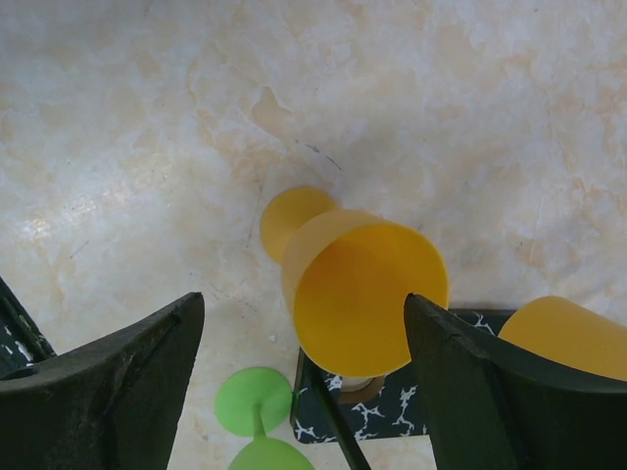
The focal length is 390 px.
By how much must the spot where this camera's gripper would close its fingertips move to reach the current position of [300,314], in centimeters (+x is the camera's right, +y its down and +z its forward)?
(-0.3, 1.9, 4.7)

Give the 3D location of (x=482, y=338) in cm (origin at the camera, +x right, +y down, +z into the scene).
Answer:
(4.3, 2.5, 9.6)

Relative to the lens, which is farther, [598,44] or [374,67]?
[598,44]

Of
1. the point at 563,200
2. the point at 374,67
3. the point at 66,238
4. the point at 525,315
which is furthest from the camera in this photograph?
the point at 563,200

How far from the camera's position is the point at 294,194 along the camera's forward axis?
335mm

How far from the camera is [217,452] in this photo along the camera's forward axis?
37.6 cm

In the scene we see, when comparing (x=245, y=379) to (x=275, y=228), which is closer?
(x=275, y=228)

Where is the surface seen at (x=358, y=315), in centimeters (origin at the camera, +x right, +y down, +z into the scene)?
(2.7, 4.6, 22.8)

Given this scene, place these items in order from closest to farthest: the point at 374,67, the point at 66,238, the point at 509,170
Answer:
the point at 66,238
the point at 374,67
the point at 509,170

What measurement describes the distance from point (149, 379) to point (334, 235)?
0.110 metres

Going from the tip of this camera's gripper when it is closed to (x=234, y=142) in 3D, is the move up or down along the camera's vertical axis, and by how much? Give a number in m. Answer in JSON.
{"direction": "up", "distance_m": 0.098}

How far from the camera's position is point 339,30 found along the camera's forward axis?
314 mm

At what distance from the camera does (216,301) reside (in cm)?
34.0

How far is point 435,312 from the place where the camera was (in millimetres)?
115

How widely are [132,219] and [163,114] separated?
0.286 feet

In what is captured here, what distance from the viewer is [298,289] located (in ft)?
0.594

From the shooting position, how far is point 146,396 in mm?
94

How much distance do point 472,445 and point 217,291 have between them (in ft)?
0.917

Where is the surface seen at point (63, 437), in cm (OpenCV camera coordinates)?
(-4.1, 3.3, 6.2)

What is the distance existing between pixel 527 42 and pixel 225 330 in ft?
1.277

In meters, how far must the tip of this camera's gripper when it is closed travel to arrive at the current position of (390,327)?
0.087

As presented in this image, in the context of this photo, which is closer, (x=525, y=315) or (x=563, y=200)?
(x=525, y=315)

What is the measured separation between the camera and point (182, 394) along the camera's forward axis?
0.122m

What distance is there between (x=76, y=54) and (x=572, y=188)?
1.565 feet

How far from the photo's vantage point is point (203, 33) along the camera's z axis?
11.39 inches

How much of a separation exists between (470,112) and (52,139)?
0.353 metres

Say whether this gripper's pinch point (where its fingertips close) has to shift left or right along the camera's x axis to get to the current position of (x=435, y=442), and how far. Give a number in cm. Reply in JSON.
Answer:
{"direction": "right", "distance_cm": 4.0}
